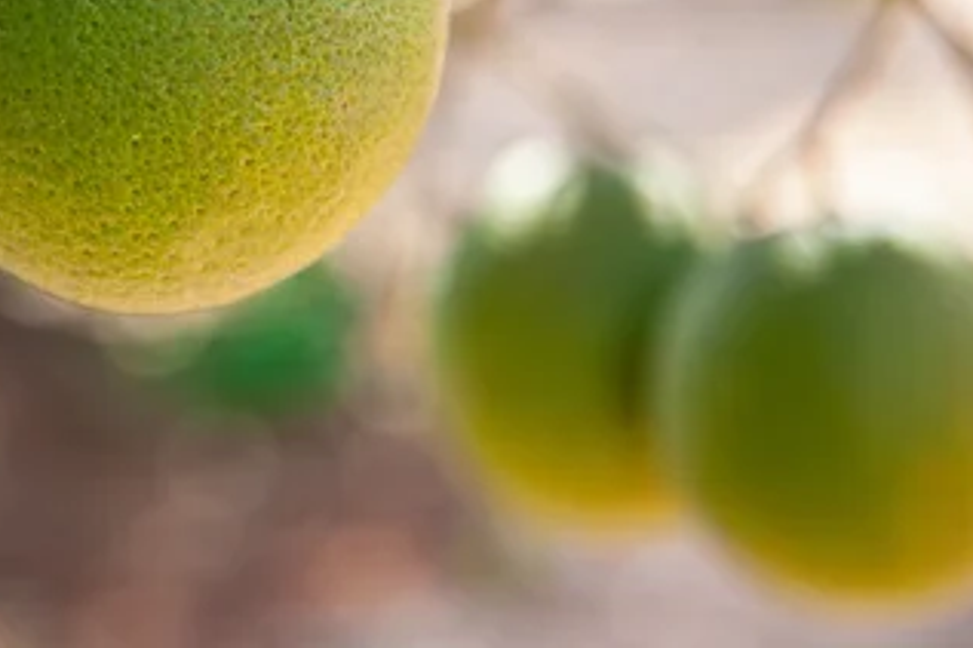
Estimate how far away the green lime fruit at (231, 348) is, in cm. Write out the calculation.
Opposite edges: (122, 368), (346, 281)
True span ~ 9.8 cm
Apparent span = sqrt((346 - 122)**2 + (368 - 281)**2) = 240 px
Focal length ~ 4930 px
Distance from the camera = focal length * true span / apparent span = 4930 * 9.8 / 240 = 201.3 cm
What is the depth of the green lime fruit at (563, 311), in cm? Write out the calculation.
Opposite edges: (563, 145), (565, 521)
True span ~ 7.4 cm
Apparent span = sqrt((565 - 563)**2 + (521 - 145)**2) = 376 px
Distance from the camera = focal length * true span / apparent span = 4930 * 7.4 / 376 = 97.0 cm
